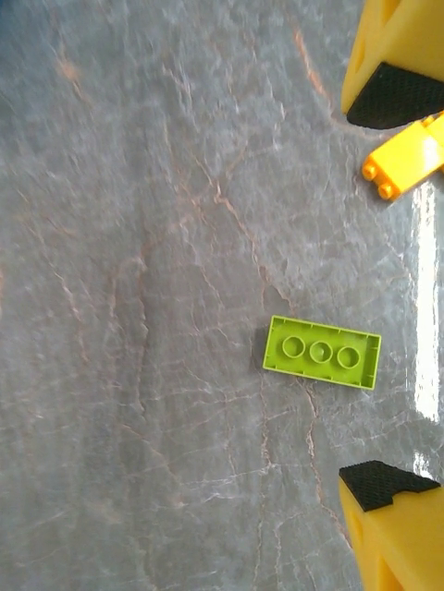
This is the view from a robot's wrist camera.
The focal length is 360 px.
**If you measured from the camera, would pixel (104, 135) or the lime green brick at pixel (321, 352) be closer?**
The lime green brick at pixel (321, 352).

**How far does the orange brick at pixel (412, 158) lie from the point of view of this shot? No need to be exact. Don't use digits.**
Nine inches.

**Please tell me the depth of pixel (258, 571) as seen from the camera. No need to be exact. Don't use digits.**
Eight inches.

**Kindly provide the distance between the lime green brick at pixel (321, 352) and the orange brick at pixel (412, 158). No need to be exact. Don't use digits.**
Five inches.

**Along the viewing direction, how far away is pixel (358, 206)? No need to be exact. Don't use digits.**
Nine inches.

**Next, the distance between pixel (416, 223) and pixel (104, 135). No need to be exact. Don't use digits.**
Nine inches.

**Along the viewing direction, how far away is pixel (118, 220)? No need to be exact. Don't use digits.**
Ten inches.

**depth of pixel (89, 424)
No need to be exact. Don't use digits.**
Nine inches.

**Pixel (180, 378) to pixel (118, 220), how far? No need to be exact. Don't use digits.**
Four inches.

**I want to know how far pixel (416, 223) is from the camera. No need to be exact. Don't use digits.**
Nine inches.

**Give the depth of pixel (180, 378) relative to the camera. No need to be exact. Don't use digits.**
Nine inches.

